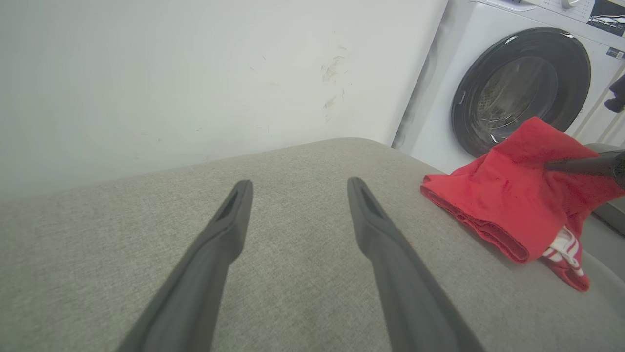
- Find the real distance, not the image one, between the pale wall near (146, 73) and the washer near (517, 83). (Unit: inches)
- Roughly 45.9in
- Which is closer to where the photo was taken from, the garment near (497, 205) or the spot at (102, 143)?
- The garment near (497, 205)
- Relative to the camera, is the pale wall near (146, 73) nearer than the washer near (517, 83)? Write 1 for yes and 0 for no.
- 1
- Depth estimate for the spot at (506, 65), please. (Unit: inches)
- Roughly 33.1in
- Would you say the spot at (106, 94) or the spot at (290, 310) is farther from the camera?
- The spot at (106, 94)
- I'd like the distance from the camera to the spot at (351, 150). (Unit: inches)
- Roughly 18.0in
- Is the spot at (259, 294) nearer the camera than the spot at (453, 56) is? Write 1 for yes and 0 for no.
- 1
